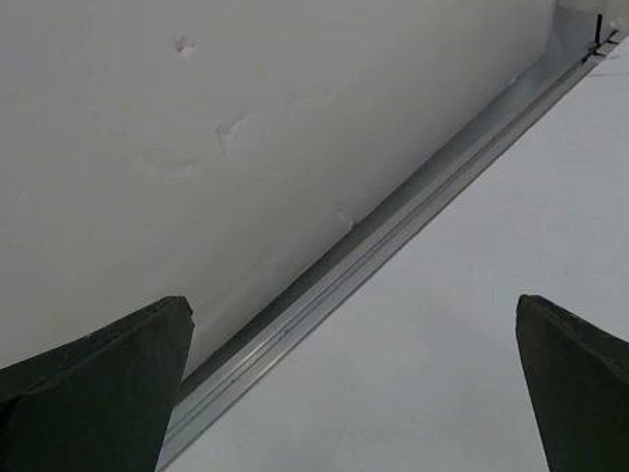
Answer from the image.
Need the camera-distance difference: the spot at x=302, y=207 minus the spot at x=201, y=464.

about 123 millimetres

How far is the metal rail seen at x=379, y=233 from me, looking through this camera?

about 439 millimetres

How far is the spot at x=537, y=61 from where the picture was taken?

about 617 millimetres

dist the spot at x=537, y=61 to the metal rail seen at x=379, y=233?

about 338 millimetres

What's the distance from my viewpoint to the spot at x=570, y=377?

about 104 millimetres

Checking: how far is the spot at x=588, y=396 from the spot at x=201, y=464?

about 257 millimetres

